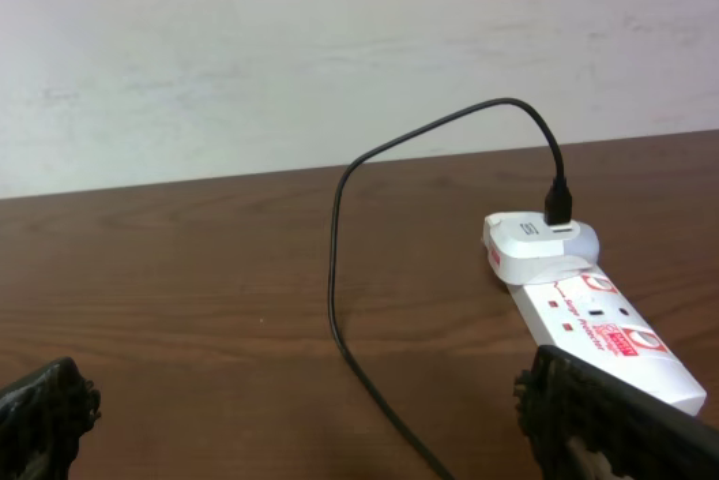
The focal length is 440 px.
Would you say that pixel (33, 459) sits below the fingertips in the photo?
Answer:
yes
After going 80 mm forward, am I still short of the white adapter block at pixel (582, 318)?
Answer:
yes
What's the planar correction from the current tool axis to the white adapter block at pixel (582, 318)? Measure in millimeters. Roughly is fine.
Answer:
186 to the right, then 98 down
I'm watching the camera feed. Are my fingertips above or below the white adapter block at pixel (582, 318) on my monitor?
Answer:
below
